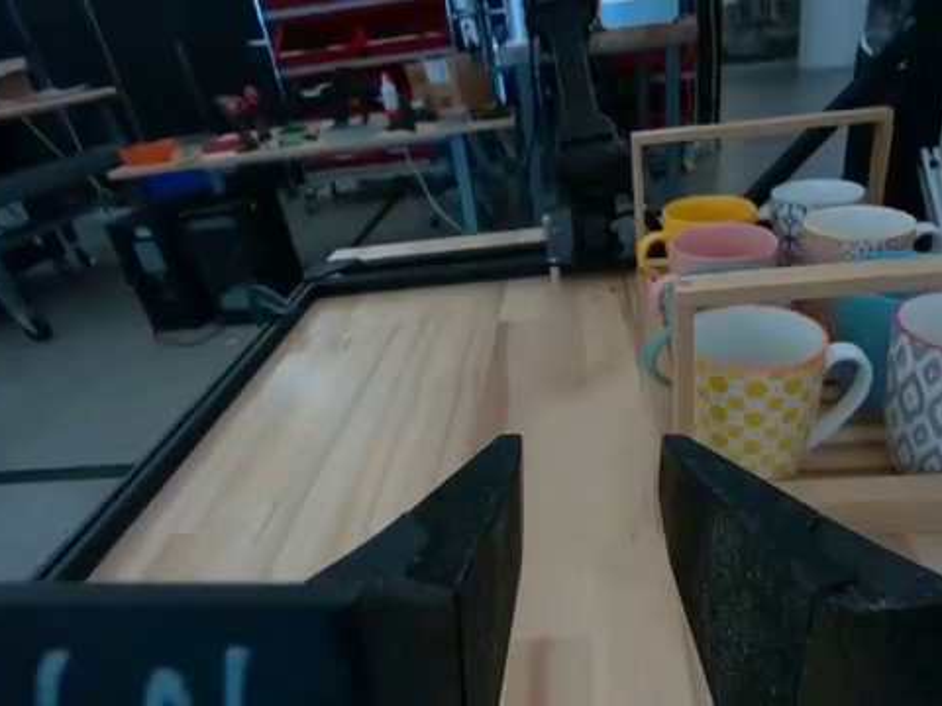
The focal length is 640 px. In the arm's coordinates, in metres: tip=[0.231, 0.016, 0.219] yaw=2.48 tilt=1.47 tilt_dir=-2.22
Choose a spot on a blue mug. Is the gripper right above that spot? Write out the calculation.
Blue mug: at (864, 310)
Spot straight below the gripper: below the picture
Gap right in the picture ~ 0.195 m
Gap up in the picture ~ 0.318 m
Picture right, in the arm's axes = (cos(yaw), sin(yaw)) = (cos(2.48), sin(2.48)) = (-0.789, 0.614)
Picture up, in the arm's axes = (-sin(yaw), cos(yaw)) = (-0.614, -0.789)
Move = gap right * picture right + gap up * picture up = 0.195 * (-0.789, 0.614) + 0.318 * (-0.614, -0.789) = (-0.349, -0.131) m
Target = tip + move = (0.231, 0.016) + (-0.349, -0.131) = (-0.118, -0.115) m
Distance to move = sqrt((-0.349)**2 + (-0.131)**2) = 0.373 m
Lined up (within 0.02 m)? 0.373 >= 0.02, so no
